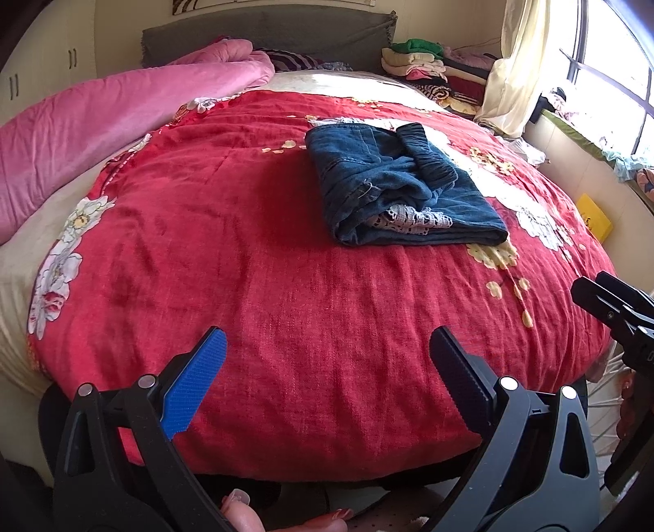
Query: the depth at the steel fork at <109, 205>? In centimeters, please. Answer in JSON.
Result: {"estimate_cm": null}
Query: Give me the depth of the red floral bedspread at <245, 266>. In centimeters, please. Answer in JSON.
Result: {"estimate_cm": 18.5}
